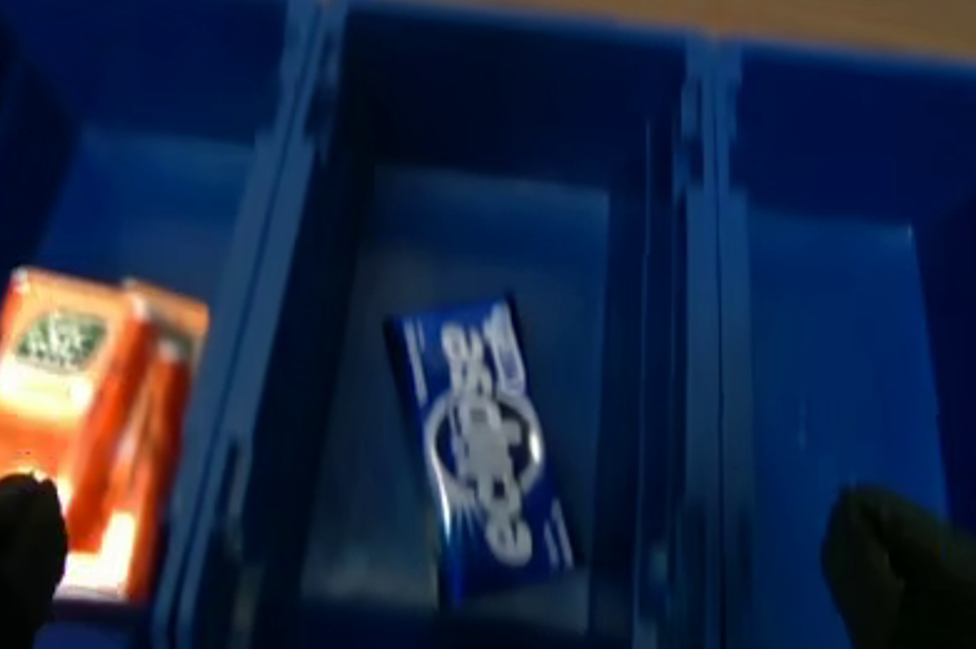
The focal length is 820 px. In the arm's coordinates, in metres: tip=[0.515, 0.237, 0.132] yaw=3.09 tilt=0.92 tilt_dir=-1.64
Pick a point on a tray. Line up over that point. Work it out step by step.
Tray: at (707, 151)
Where the gripper would land: (442, 544)
Gap right in the image ≈ 0.060 m
Gap up in the image ≈ 0.085 m
Image right, in the arm's axes = (cos(yaw), sin(yaw)) = (cos(3.09), sin(3.09)) = (-0.999, 0.052)
Image up, in the arm's axes = (-sin(yaw), cos(yaw)) = (-0.052, -0.999)
Move = gap right × image right + gap up × image up = 0.060 × (-0.999, 0.052) + 0.085 × (-0.052, -0.999) = (-0.064, -0.082) m
Goal = tip + move = (0.515, 0.237) + (-0.064, -0.082) = (0.451, 0.155) m
Length of the move = √((-0.064)² + (-0.082)²) = 0.104 m
Lined up before the move (within 0.02 m)? 0.104 ≥ 0.02, so no
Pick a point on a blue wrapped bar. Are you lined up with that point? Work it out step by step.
Blue wrapped bar: at (483, 448)
Where the gripper would land: (442, 544)
Gap right in the image ≈ 0.010 m
Gap up in the image ≈ 0.024 m
Image right, in the arm's axes = (cos(yaw), sin(yaw)) = (cos(3.09), sin(3.09)) = (-0.999, 0.052)
Image up, in the arm's axes = (-sin(yaw), cos(yaw)) = (-0.052, -0.999)
Move = gap right × image right + gap up × image up = 0.010 × (-0.999, 0.052) + 0.024 × (-0.052, -0.999) = (-0.011, -0.023) m
Goal = tip + move = (0.515, 0.237) + (-0.011, -0.023) = (0.504, 0.214) m
Length of the move = √((-0.011)² + (-0.023)²) = 0.025 m
Lined up (within 0.02 m)? 0.025 ≥ 0.02, so no
